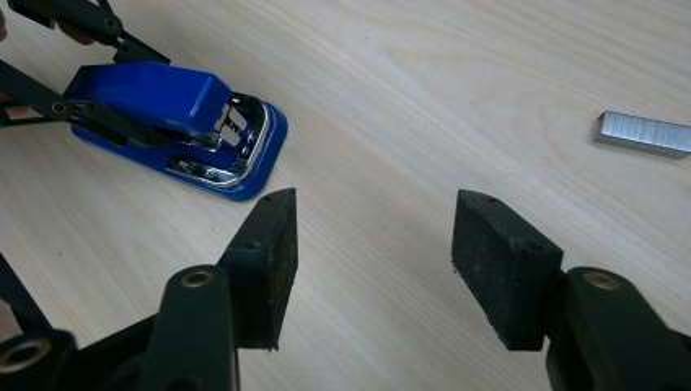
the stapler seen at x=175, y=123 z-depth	15.2 centimeters.
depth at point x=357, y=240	17.7 centimeters.
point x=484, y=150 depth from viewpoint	17.6 centimeters.
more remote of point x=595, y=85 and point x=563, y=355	Point x=595, y=85.
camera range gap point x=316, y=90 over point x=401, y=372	4.6 centimeters.
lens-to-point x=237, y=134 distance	17.8 centimeters.
